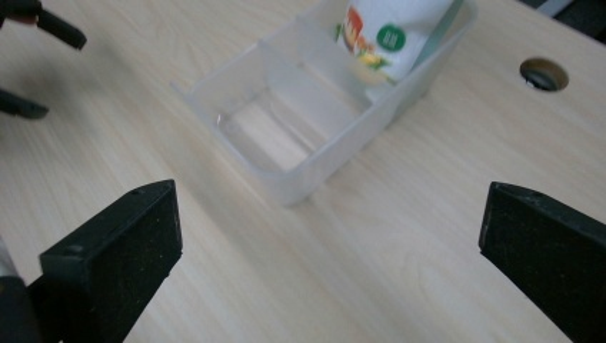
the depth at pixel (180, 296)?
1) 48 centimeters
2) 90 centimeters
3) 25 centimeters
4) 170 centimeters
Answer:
3
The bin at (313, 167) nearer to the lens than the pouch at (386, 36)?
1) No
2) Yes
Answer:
2
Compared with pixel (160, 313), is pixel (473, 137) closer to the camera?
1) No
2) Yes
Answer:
1
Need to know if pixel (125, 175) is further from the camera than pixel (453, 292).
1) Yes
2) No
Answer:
1
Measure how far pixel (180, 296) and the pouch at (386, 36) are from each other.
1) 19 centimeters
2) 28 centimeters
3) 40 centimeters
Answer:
2
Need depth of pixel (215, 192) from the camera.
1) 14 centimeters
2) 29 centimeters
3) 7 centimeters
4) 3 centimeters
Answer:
2
